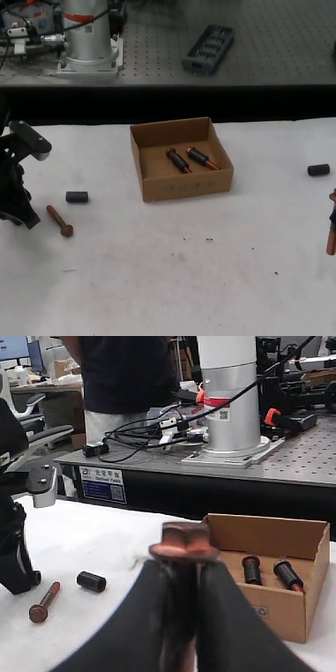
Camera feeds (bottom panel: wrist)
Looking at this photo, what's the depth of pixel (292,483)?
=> 60.1 cm
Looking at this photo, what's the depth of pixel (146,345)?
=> 125.8 cm
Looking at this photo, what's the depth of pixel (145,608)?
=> 9.0 cm
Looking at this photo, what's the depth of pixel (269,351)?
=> 121.0 cm
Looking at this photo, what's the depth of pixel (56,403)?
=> 372.1 cm
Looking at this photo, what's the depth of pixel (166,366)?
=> 132.8 cm
